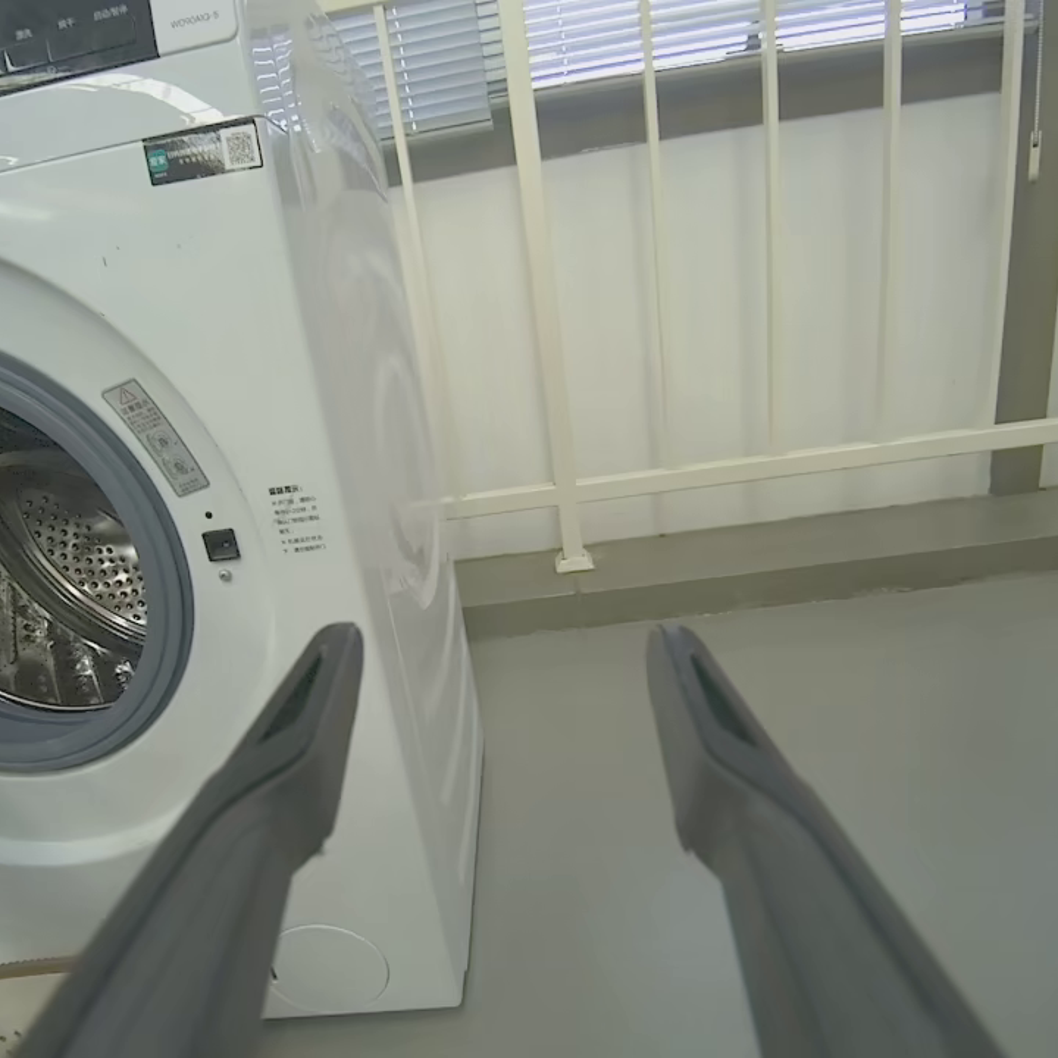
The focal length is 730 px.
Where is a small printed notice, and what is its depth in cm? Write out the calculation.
Location: (152, 428)
Opposite edges: (118, 385), (198, 490)
Size in pixels = sqrt((198 - 118)^2 + (490 - 385)^2) = 132 px
Physical size ≈ 8.0 cm
Distance from the camera = focal length * physical size / size in pixels = 730 * 8.0 / 132 = 44.2 cm
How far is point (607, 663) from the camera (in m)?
1.145
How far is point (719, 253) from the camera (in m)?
1.201
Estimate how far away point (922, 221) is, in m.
1.162
